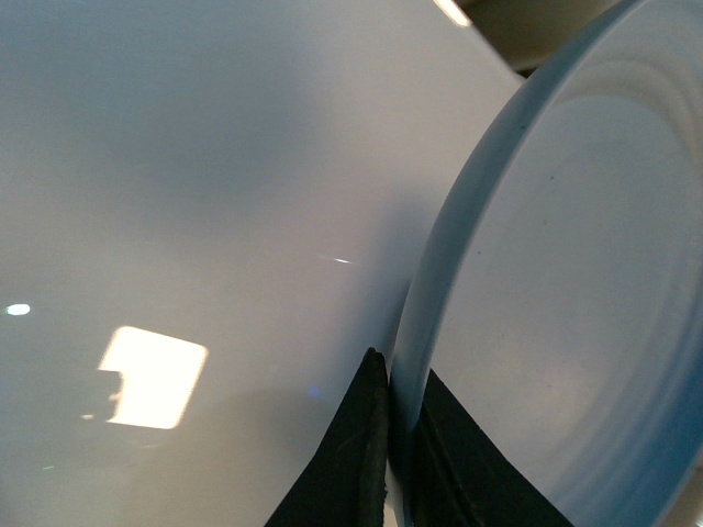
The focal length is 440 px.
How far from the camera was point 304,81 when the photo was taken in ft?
1.23

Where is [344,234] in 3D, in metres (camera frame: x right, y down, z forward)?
(-0.006, -0.033, 0.406)

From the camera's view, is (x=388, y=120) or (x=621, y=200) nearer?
(x=621, y=200)

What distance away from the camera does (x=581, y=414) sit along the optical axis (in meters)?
0.18

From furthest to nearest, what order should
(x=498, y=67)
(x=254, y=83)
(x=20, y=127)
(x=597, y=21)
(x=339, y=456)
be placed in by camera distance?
(x=498, y=67) → (x=254, y=83) → (x=20, y=127) → (x=597, y=21) → (x=339, y=456)

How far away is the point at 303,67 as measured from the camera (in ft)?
1.23

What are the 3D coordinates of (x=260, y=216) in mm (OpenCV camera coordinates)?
(-74, -44, 362)

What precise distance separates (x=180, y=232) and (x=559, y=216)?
274 millimetres

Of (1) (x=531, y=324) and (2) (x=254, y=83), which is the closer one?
(1) (x=531, y=324)

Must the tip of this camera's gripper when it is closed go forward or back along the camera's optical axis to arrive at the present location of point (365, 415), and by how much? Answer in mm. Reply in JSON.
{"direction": "back", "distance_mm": 25}

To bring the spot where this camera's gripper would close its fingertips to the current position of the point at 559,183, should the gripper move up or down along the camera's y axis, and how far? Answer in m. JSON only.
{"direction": "up", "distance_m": 0.046}

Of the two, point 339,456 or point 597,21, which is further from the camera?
point 597,21

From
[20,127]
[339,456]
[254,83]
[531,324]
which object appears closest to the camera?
[339,456]

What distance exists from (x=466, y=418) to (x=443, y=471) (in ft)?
0.04

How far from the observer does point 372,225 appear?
1.388 feet

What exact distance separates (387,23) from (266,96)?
0.491 feet

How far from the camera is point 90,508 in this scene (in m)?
0.30

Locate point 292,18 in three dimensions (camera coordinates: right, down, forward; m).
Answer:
(-0.049, -0.211, 0.365)

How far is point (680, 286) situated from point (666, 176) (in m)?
0.06

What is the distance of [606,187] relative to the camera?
141mm

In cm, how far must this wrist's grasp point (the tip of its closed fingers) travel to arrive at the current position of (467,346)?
3.0

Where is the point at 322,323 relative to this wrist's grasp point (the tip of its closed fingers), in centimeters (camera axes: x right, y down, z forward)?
(-3.5, 2.7, 29.7)

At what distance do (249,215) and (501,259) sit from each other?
271 millimetres

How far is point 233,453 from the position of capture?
1.178 feet

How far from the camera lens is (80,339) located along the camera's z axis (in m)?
0.29

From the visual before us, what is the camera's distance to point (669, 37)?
0.12 metres

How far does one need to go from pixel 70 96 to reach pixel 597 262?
317 mm
